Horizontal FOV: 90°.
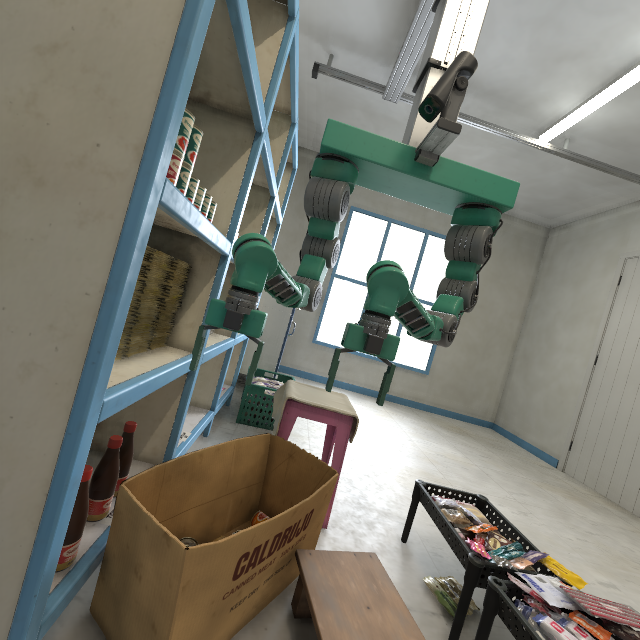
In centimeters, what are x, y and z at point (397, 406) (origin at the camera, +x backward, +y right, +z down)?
(-366.6, 88.7, 99.0)

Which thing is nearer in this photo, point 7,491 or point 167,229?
point 7,491

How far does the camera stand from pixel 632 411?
2468 millimetres

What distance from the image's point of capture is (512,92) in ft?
7.064

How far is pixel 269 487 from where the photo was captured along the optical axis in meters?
1.101

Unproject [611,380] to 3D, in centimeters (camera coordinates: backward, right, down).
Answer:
(-268.8, 244.7, 50.8)

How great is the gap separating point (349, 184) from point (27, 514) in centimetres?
100.9

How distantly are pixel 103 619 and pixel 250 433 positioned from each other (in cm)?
115.5

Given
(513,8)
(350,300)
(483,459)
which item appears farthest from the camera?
(350,300)

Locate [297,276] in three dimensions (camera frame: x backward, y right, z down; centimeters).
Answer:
(-100.9, -7.1, -13.7)

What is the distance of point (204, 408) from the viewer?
5.279 feet

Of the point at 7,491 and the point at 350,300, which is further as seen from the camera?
the point at 350,300

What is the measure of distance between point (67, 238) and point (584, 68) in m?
2.709

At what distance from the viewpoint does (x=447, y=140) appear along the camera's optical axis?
812 mm

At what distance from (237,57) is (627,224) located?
3.725 metres

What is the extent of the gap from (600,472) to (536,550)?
230.5 cm

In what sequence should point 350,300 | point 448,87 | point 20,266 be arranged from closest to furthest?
1. point 20,266
2. point 448,87
3. point 350,300

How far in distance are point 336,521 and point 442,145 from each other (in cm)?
132.5

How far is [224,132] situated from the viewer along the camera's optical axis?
3.335ft

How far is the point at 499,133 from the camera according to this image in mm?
2386

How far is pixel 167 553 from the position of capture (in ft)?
1.829

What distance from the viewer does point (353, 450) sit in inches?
78.59

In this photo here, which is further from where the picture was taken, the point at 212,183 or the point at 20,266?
the point at 212,183
